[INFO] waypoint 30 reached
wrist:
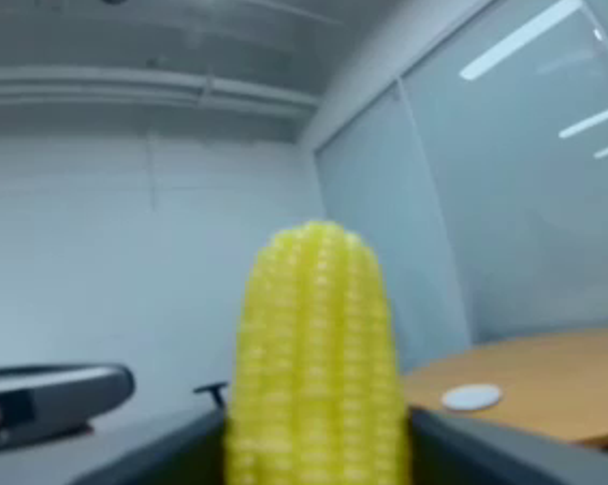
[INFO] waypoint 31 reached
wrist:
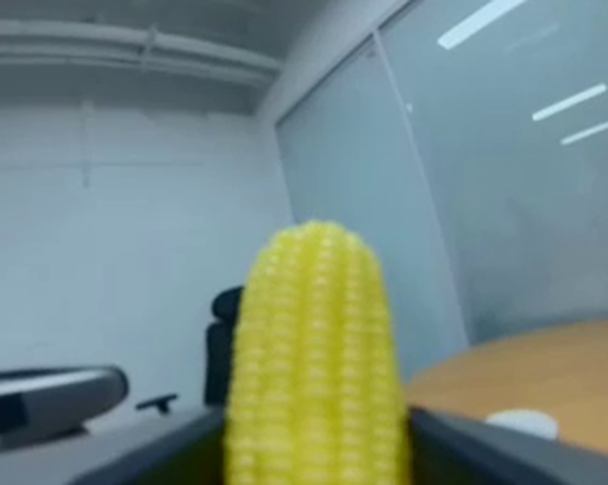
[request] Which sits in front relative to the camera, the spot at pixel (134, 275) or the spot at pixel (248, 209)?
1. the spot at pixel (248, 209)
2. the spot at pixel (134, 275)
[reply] 2. the spot at pixel (134, 275)
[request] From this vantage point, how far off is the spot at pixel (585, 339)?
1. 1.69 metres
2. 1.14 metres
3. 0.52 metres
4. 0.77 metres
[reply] 4. 0.77 metres
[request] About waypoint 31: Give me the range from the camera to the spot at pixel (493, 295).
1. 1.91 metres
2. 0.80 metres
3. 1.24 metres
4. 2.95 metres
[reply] 3. 1.24 metres
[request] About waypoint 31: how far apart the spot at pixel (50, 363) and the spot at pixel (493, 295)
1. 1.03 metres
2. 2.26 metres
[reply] 2. 2.26 metres
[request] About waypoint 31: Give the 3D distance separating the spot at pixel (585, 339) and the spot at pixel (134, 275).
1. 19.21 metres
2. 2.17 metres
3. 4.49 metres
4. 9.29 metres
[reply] 2. 2.17 metres
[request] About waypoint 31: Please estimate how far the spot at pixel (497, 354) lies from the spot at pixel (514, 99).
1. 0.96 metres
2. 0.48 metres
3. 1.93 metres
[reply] 1. 0.96 metres
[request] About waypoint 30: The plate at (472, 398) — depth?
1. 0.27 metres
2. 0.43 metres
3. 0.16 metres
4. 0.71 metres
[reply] 4. 0.71 metres
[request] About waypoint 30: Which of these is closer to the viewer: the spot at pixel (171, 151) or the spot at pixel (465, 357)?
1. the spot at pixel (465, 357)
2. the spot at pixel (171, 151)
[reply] 1. the spot at pixel (465, 357)
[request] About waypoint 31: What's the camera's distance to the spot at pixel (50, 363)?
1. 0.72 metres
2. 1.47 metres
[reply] 2. 1.47 metres
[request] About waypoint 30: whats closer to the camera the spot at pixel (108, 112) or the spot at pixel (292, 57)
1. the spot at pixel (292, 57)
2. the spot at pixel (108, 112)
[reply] 2. the spot at pixel (108, 112)
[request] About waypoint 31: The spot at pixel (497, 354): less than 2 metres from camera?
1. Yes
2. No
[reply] 1. Yes
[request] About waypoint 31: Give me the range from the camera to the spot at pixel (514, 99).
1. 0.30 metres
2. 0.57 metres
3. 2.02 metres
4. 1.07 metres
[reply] 4. 1.07 metres
